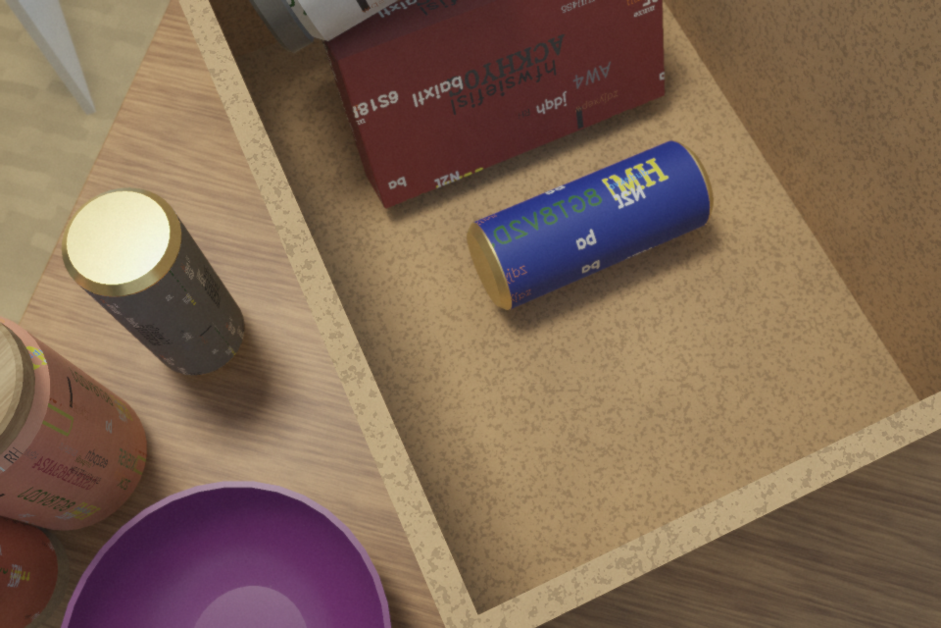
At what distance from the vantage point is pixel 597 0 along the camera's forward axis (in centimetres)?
50.3

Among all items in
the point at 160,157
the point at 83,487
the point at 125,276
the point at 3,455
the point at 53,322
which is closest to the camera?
the point at 3,455

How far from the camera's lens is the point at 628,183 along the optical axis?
50.3 cm

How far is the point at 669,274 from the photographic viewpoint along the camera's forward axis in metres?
0.542

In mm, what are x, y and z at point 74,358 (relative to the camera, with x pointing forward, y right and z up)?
(526, -228, -26)

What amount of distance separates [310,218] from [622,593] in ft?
0.918

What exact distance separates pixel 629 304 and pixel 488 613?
294 mm

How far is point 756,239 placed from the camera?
0.550 metres

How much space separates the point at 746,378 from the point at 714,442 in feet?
0.140

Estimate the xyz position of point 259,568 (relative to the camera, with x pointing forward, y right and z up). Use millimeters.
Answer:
(482, -111, -134)

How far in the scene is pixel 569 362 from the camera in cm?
52.4

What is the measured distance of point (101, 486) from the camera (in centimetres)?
45.7

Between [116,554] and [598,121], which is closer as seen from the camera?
[116,554]

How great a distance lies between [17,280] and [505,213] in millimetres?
1061

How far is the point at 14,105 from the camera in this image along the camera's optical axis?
4.665 feet

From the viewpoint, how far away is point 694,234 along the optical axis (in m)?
0.551

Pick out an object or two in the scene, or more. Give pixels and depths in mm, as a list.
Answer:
- box [487,81]: 510 mm

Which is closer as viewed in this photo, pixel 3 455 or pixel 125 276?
pixel 3 455
